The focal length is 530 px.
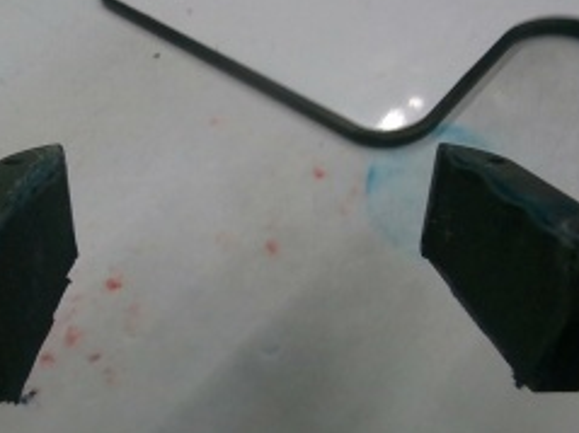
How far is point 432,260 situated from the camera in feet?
0.379

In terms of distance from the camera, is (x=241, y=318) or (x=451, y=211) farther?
(x=241, y=318)

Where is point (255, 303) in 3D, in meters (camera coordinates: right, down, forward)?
(-0.009, 0.023, 0.140)

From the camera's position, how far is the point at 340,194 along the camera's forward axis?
0.158 metres

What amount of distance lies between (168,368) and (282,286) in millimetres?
37

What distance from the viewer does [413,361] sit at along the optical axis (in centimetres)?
13.0

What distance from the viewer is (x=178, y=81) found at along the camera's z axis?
18.8cm

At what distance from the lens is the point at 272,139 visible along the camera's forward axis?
171 millimetres

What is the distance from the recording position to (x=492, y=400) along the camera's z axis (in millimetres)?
125

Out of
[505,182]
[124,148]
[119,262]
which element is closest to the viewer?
[505,182]

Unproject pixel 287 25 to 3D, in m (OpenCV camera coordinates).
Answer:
(-0.001, -0.071, 0.196)

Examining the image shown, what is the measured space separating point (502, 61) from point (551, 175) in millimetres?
48

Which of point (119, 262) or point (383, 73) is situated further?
point (383, 73)

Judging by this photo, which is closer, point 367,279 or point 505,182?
point 505,182

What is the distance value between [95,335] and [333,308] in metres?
0.063

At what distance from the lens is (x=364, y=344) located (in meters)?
0.133

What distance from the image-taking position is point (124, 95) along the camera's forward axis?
7.31 inches

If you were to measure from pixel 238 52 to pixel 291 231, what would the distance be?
7.7 cm

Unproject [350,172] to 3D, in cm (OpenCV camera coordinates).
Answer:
(1.8, -1.3, 16.2)

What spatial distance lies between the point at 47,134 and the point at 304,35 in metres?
0.099

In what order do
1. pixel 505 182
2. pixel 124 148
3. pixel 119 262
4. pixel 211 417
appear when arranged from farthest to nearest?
pixel 124 148 > pixel 119 262 > pixel 211 417 > pixel 505 182

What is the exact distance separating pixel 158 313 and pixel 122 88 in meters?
0.092

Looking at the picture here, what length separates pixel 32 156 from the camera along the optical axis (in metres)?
0.097
